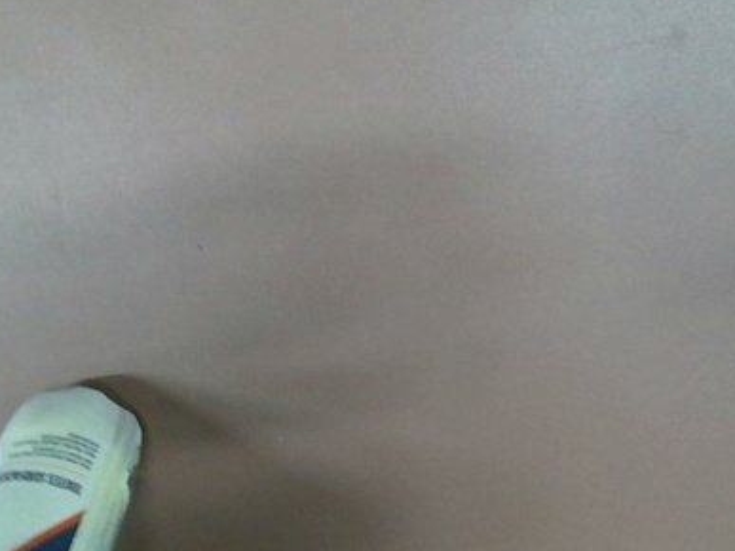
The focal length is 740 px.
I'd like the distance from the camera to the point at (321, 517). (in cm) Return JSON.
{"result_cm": 42.3}
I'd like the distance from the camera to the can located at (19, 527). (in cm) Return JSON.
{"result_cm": 30.5}
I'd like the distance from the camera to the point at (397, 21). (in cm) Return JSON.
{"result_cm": 35.7}
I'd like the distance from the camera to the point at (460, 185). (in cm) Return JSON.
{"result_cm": 37.1}
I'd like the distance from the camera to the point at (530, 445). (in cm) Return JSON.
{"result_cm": 39.7}
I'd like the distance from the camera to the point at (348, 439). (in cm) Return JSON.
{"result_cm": 41.0}
